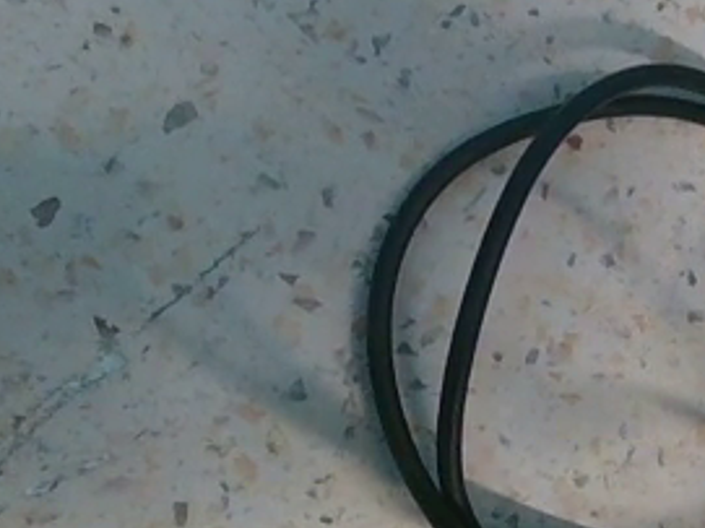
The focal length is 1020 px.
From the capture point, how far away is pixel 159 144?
122mm

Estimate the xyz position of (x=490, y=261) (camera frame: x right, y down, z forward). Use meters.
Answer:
(0.018, 0.000, 0.130)

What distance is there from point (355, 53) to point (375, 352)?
3.8cm

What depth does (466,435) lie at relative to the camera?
0.443ft

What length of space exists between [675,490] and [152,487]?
2.95 inches

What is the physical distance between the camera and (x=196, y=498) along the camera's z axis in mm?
124

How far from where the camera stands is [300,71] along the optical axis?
0.127 m

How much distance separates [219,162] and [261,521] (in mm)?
44

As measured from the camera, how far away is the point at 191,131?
4.86 inches

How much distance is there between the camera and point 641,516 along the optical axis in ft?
0.471

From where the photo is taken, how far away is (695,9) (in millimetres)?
146

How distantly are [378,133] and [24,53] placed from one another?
0.043 m

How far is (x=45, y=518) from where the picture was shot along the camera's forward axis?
11.9 centimetres

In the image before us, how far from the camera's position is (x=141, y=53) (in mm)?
121

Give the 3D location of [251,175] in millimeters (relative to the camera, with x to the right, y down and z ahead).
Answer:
(-12, -11, 126)

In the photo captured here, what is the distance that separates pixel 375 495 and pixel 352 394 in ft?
0.045

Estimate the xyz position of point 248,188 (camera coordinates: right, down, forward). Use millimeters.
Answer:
(-12, -9, 126)
